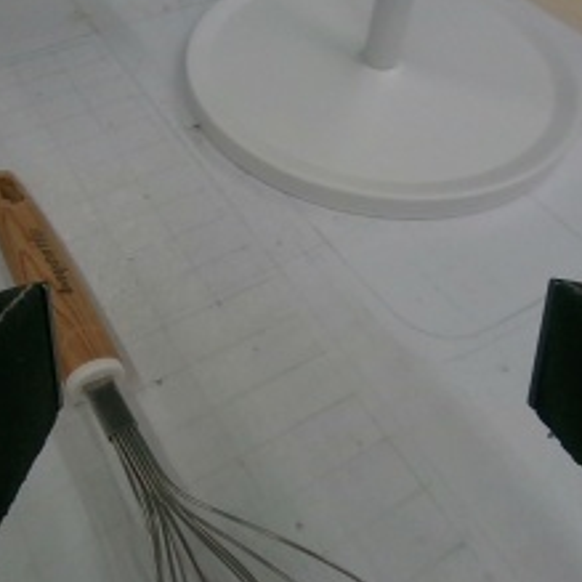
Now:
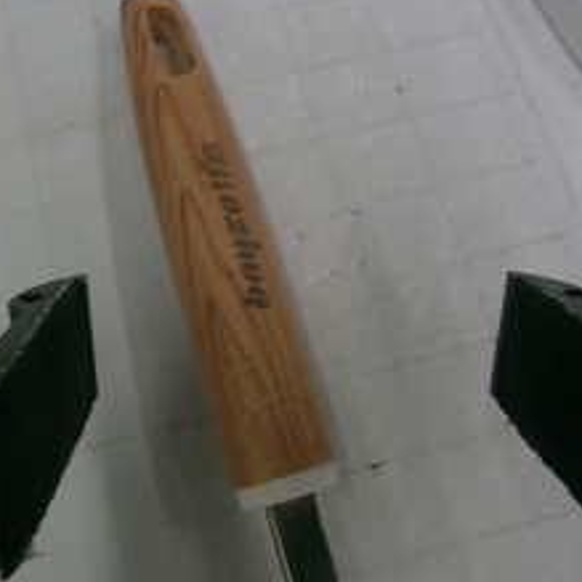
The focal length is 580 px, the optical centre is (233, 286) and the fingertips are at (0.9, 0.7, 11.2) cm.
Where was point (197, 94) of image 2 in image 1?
[26, 210]
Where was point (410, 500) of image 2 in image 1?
[182, 393]
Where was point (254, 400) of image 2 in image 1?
[68, 333]
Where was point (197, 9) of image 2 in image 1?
[28, 178]
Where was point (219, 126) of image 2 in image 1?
[41, 224]
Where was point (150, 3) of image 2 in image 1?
out of view
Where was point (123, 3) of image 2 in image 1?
out of view
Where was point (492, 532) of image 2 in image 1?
[233, 399]
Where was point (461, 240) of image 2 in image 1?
[190, 260]
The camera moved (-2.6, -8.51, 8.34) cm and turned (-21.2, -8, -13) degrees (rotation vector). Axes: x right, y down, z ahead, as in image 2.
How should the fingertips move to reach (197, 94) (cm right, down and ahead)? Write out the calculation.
In image 1: (26, 210)
Lens distortion: small
Without the rotation = (26, 210) rotated by (21.2, 8, 13) degrees = (142, -64)
Disparity in y = -64 - 94 = -158 px
Pixels from centre = -64 - 286 = -350 px
Depth = (focal length * move down - pixels from centre * move ahead) / disparity = (580 * (-8.51) - (-350) * 8.34) / (-158) = (-4935.8 - (-2919)) / (-158) = -2016.8 / (-158) = 12.8 cm
Right of the camera = (x - centre x) * depth / focal length = (197 - 233) * 12.8 / 580 = -0.8 cm
Down from the camera = (y - centre y) * depth / focal length = (94 - 286) * 12.8 / 580 = -4.2 cm
Offset = (right, down, depth) - fingertips = (-0.8, -4.2, 12.8) - (0.9, 0.7, 11.2) = (-1.7, -4.9, 1.6) cm
Between the fingers? no
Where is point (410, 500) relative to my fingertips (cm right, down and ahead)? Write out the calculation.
In image 1: (182, 393)
Lens distortion: small
Without the rotation = (182, 393) rotated by (21.2, 8, 13) degrees = (265, 172)
Disparity in y = 172 - 500 = -328 px
Pixels from centre = 172 - 286 = -114 px
Depth = (focal length * move down - pixels from centre * move ahead) / disparity = (580 * (-8.51) - (-114) * 8.34) / (-328) = (-4935.8 - (-950.76)) / (-328) = -3985.04 / (-328) = 12.1 cm
Right of the camera = (x - centre x) * depth / focal length = (410 - 233) * 12.1 / 580 = 3.7 cm
Down from the camera = (y - centre y) * depth / focal length = (500 - 286) * 12.1 / 580 = 4.5 cm
Offset = (right, down, depth) - fingertips = (3.7, 4.5, 12.1) - (0.9, 0.7, 11.2) = (2.8, 3.8, 0.9) cm
Between the fingers? no
